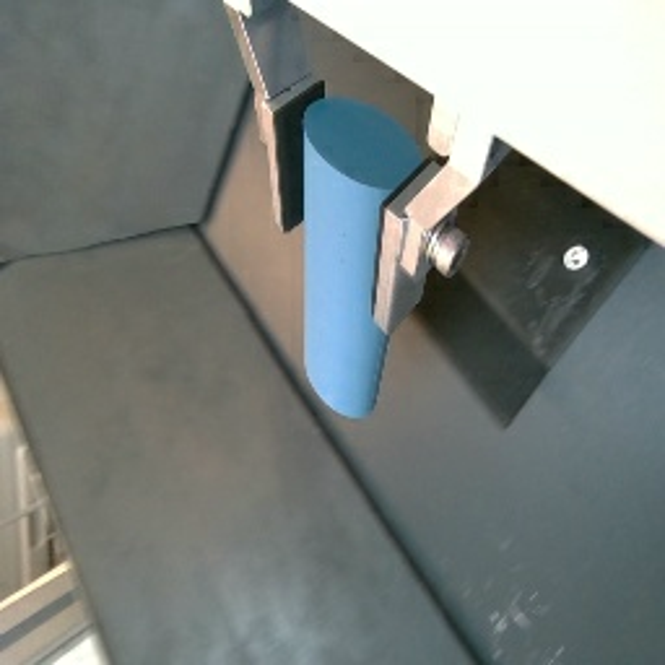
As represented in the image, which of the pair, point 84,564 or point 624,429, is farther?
point 84,564

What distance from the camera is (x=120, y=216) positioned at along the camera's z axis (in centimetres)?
40.1

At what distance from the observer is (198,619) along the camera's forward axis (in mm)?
298

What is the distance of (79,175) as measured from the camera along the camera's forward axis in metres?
0.382

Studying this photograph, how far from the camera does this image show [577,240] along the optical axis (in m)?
0.221

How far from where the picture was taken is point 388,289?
0.120m

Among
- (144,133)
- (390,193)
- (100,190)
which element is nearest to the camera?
(390,193)

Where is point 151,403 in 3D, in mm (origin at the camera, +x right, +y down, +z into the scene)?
(-152, 47, 354)

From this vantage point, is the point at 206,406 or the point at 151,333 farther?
the point at 151,333

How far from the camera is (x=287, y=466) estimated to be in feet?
1.081

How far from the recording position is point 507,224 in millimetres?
241

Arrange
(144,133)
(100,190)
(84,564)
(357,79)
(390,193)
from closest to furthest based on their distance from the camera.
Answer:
1. (390,193)
2. (357,79)
3. (84,564)
4. (144,133)
5. (100,190)

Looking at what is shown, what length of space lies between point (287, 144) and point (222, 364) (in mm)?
250

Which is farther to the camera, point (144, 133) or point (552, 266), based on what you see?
point (144, 133)

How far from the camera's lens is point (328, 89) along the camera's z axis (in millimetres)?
310

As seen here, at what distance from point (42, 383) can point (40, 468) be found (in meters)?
0.060

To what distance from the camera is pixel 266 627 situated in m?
0.293

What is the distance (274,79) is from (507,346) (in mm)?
183

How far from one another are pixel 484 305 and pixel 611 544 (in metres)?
0.126

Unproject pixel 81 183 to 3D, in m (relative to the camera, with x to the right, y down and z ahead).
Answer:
(-0.233, -0.107, 0.385)

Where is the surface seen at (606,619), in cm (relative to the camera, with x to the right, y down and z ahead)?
(16.7, 12.8, 23.8)

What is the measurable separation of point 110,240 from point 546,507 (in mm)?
423

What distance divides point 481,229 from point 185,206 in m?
0.281
